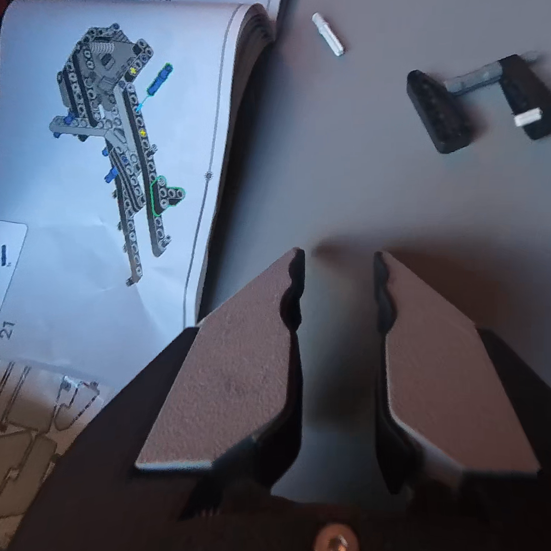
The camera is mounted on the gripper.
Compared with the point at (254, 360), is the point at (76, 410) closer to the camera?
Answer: no
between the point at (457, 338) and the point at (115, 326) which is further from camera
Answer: the point at (115, 326)
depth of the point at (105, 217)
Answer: 0.185 meters
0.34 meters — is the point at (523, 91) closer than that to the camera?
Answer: yes
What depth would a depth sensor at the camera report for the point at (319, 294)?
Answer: 0.154 meters
